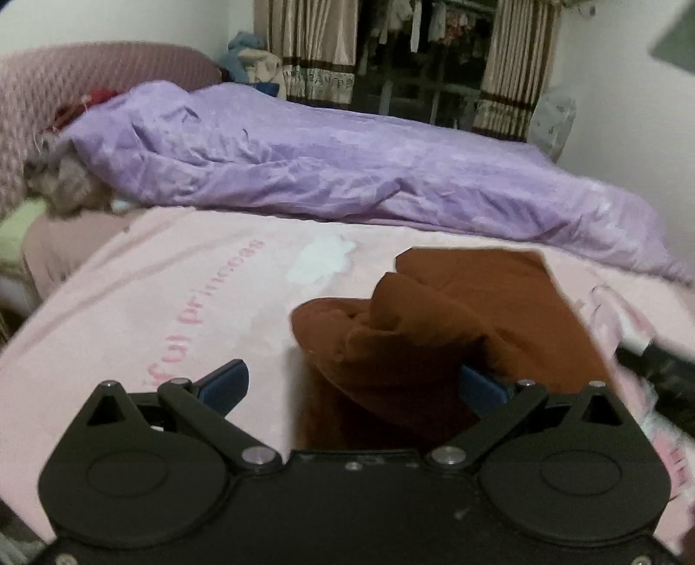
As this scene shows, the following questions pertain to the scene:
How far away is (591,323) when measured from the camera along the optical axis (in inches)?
17.57

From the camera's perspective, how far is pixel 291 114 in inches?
53.20

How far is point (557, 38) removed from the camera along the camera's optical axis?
1.817 meters

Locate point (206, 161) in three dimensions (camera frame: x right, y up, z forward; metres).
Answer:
(-0.358, 0.290, 0.681)

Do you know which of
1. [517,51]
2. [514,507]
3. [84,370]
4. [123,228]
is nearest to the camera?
[514,507]

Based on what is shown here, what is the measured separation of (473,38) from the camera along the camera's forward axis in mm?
2409

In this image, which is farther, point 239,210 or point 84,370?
point 239,210

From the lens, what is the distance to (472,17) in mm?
2226

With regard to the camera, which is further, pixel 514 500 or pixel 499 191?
pixel 499 191

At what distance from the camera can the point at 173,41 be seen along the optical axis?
4.576ft

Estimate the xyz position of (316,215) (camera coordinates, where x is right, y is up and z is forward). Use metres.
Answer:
(-0.079, 0.131, 0.616)

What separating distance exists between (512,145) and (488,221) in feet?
4.777

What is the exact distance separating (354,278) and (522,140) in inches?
102.76

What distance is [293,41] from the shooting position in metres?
1.900

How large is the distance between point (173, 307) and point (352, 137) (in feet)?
2.263

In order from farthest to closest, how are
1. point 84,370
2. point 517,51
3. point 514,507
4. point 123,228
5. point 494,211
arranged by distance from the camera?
1. point 517,51
2. point 494,211
3. point 123,228
4. point 84,370
5. point 514,507

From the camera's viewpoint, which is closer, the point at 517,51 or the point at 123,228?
the point at 123,228

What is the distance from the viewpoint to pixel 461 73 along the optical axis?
9.076 ft

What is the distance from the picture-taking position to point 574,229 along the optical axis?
24.96 inches

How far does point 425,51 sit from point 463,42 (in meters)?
0.407

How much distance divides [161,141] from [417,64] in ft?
9.847

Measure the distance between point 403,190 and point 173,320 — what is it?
0.499m

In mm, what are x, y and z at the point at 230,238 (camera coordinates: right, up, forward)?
(-216, 78, 526)
